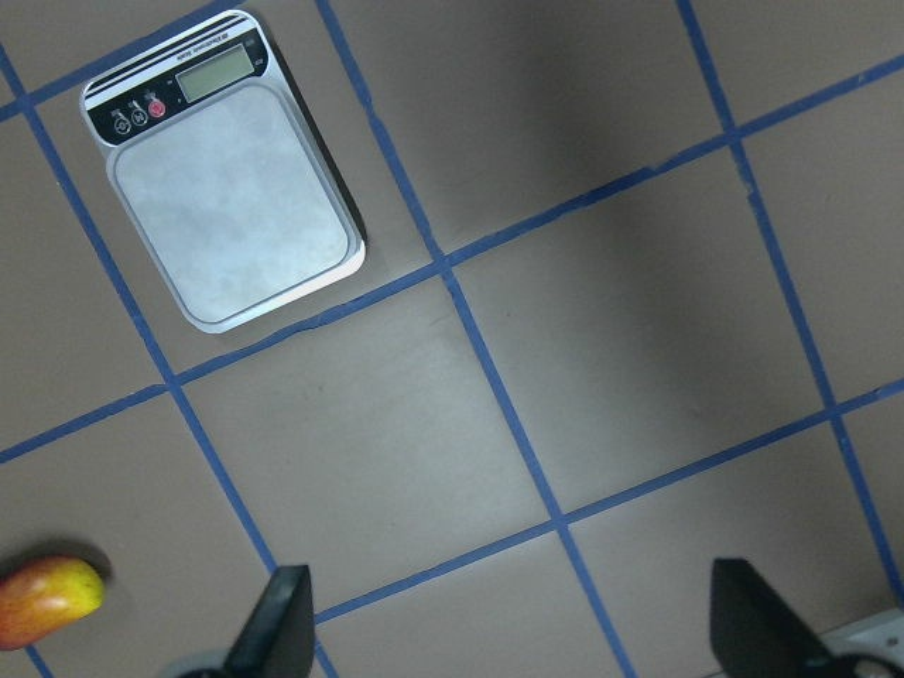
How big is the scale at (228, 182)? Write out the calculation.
Real size ≈ 20.5 cm
Opposite edges: (159, 45), (288, 303)
Size in the image = sqrt((288 - 159)^2 + (303 - 45)^2) = 288 px
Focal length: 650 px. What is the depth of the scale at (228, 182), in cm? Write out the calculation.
Distance from the camera = focal length * real size / size in the image = 650 * 20.5 / 288 = 46.3 cm
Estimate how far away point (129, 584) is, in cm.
56.8
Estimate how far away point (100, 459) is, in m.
0.548
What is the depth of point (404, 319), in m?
0.525
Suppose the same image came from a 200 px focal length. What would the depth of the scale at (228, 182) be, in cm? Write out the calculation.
Distance from the camera = focal length * real size / size in the image = 200 * 20.5 / 288 = 14.2 cm
